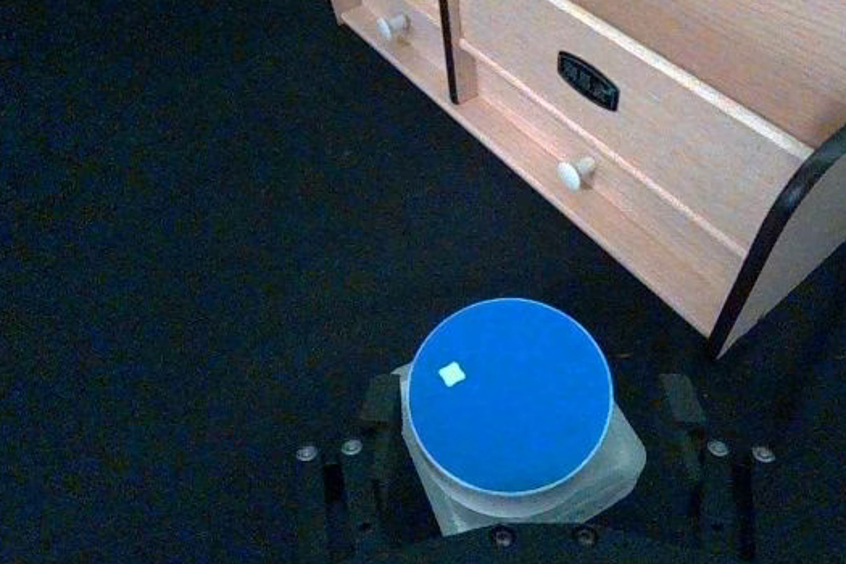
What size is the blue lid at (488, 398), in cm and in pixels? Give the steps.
Actual span ≈ 5.2 cm
Opposite edges: (410, 398), (611, 398)
Span in pixels = 611 - 410 = 201 px
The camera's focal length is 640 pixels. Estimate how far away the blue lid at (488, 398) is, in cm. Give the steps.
Distance = focal length × actual span / span in pixels = 640 × 5.2 / 201 = 16.6 cm
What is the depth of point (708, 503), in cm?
12.3
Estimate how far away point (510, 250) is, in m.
0.263
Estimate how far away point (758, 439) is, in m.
0.209
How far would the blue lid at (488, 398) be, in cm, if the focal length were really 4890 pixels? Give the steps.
Distance = focal length × actual span / span in pixels = 4890 × 5.2 / 201 = 126.5 cm
